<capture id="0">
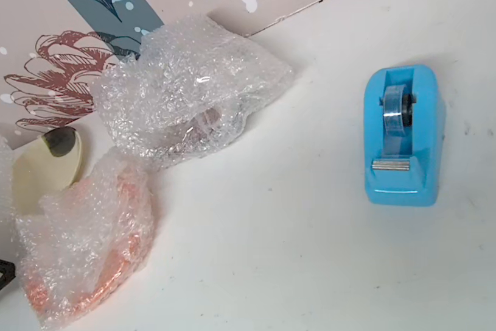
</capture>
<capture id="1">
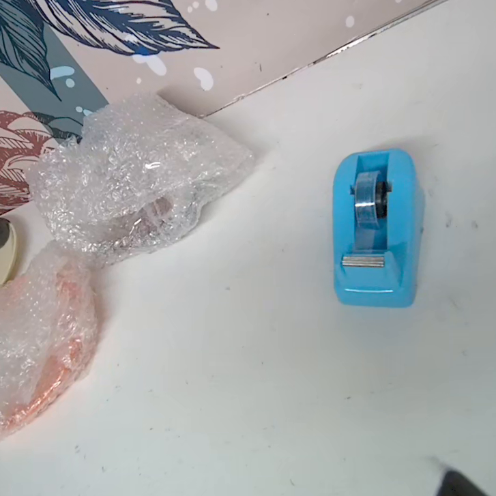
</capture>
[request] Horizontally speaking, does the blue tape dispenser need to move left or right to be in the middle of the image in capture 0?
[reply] left
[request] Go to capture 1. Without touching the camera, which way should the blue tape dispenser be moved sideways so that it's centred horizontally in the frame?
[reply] left
